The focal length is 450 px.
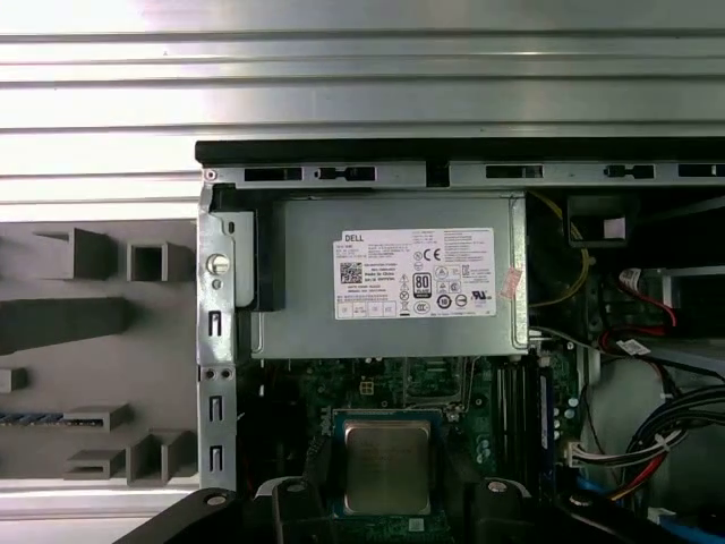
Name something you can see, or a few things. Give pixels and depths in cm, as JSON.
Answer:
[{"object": "labelled power supply", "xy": [397, 289], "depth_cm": 21.6}, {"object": "cpu", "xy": [387, 462], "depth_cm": 15.1}]

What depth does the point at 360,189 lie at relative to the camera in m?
0.211

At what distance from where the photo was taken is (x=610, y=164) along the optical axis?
20.8cm

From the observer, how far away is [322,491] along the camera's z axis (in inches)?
4.53

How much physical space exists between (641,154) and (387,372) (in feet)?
0.744

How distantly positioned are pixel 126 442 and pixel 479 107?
1.329 ft

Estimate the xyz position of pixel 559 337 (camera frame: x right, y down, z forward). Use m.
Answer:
(0.158, 0.047, 0.356)

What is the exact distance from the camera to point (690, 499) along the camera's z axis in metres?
0.371

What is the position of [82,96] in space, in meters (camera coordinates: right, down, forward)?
(-0.238, -0.155, 0.379)

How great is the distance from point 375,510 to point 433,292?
101 millimetres

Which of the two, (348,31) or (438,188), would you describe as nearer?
(438,188)

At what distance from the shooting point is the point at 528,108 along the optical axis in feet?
1.246

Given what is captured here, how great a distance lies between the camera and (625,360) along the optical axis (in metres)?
0.371

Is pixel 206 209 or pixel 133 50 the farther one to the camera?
pixel 133 50

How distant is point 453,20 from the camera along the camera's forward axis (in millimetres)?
381

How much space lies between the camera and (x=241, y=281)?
20.4 centimetres

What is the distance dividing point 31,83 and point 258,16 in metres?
0.203

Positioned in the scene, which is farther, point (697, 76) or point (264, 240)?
point (697, 76)
